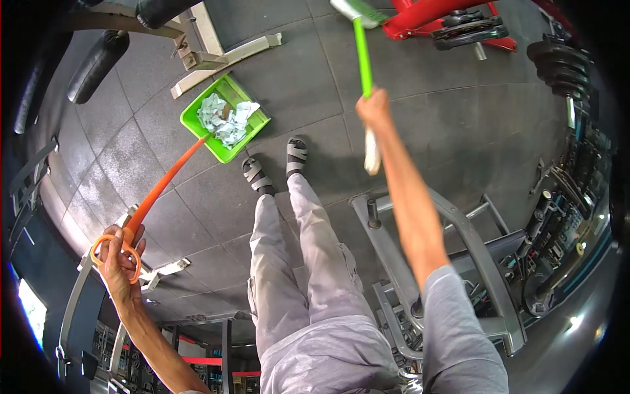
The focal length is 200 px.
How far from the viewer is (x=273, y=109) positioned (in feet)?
2.789

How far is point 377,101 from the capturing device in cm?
37.7

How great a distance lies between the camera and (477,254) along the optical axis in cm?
66.5

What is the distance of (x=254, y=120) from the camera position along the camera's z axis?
857 millimetres

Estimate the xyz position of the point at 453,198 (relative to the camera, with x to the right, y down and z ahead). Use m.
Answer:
(1.203, -0.025, 1.471)

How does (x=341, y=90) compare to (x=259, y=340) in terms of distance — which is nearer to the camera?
(x=259, y=340)

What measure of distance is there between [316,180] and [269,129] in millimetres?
362

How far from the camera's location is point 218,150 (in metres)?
0.807

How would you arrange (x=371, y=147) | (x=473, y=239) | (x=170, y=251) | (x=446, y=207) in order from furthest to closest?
(x=170, y=251) > (x=446, y=207) > (x=473, y=239) > (x=371, y=147)

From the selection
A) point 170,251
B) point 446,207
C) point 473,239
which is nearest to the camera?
point 473,239

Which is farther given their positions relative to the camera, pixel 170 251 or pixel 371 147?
pixel 170 251

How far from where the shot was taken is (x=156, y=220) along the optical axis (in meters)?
1.056

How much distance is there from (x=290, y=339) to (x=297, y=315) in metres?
0.079

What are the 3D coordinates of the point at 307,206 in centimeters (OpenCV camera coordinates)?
(-2.8, 2.2, 75.4)

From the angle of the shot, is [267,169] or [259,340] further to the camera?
[267,169]

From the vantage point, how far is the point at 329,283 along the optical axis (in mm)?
497

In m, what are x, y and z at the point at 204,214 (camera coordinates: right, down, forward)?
(-0.667, 0.083, 1.087)

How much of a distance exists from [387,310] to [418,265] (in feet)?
5.902

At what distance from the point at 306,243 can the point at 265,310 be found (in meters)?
0.246

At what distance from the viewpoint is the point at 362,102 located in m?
0.399

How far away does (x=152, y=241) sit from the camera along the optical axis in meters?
1.153

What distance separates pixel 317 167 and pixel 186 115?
68.3cm

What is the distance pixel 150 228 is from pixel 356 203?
1.433m
